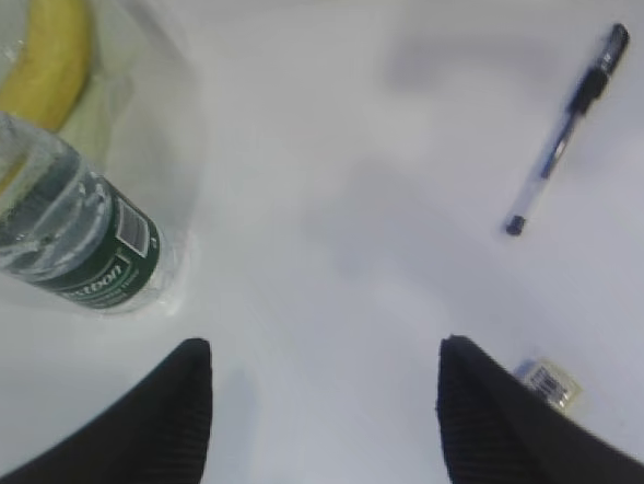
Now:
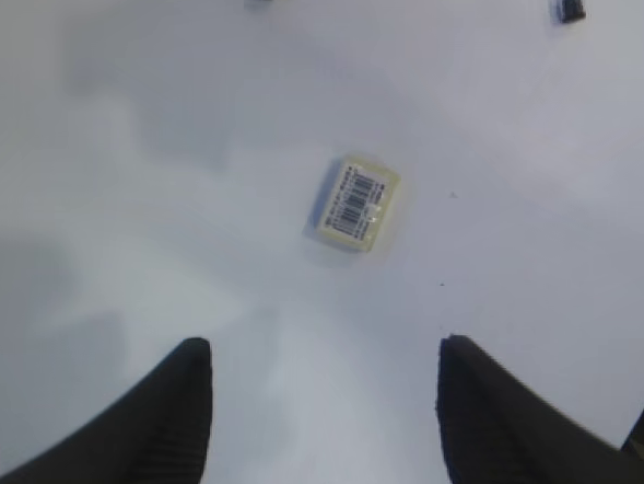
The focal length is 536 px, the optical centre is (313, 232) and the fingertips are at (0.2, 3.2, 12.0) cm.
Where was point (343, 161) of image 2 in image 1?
[537, 362]
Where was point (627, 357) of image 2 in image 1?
out of view
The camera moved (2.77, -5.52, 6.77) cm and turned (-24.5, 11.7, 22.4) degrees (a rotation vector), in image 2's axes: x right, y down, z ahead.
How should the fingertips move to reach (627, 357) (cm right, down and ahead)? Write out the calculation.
Match in image 1: out of view, so can't triangulate
Estimated depth ≈ 21.9 cm
Right of the camera ≈ 12.6 cm
Down from the camera ≈ 5.0 cm
Offset = (right, down, depth) - fingertips = (12.6, 5.0, 21.9) - (0.2, 3.2, 12.0) = (12.4, 1.8, 9.9) cm
Between the fingers? no
